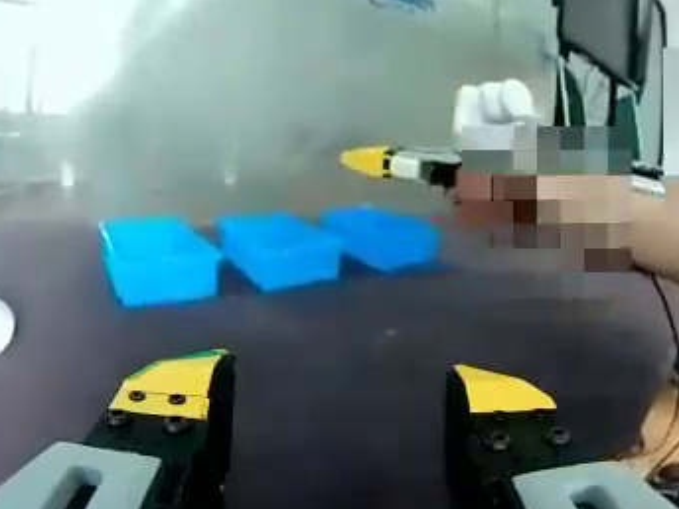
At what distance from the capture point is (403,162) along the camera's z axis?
1.286ft

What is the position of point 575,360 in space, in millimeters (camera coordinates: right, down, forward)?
(235, 115, 366)

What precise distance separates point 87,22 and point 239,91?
31.0cm

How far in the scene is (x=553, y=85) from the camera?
4.347ft

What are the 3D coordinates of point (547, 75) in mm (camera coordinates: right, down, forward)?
(765, -626, 1284)

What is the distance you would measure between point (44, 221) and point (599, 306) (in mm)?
865

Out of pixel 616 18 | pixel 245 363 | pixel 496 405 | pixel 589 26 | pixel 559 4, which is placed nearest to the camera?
pixel 496 405

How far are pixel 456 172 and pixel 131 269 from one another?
332mm

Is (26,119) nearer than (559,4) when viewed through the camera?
Yes

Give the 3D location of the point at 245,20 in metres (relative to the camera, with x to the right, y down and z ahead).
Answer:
(-0.175, -0.420, 0.662)

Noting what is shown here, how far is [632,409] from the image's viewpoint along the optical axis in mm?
275

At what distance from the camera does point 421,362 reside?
36.9cm

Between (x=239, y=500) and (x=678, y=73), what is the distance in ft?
11.203

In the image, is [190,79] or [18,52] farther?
[190,79]

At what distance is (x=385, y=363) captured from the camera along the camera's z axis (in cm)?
36.5

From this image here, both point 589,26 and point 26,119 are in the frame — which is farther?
point 589,26

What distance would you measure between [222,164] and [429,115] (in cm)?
54.8

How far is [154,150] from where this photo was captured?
65.5 cm

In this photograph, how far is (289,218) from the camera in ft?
2.092

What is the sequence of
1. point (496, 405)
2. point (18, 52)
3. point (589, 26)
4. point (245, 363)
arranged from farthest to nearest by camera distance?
1. point (589, 26)
2. point (18, 52)
3. point (245, 363)
4. point (496, 405)

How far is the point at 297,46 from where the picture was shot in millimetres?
737

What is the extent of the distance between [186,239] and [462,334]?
1.184 ft

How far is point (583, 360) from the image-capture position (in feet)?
1.198
